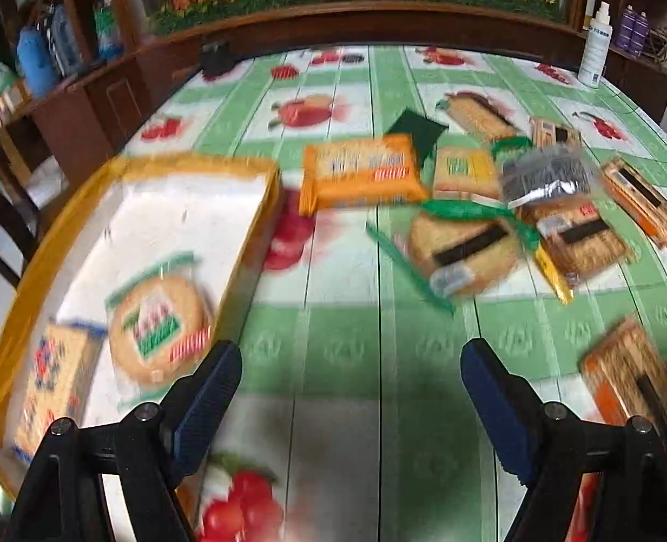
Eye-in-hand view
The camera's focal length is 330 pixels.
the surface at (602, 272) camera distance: 191 millimeters.
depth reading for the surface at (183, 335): 178 millimeters.
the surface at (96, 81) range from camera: 901 millimeters.
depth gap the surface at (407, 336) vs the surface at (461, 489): 55 millimeters.
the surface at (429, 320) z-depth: 191 millimeters.
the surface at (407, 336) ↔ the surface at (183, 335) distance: 130 millimeters.
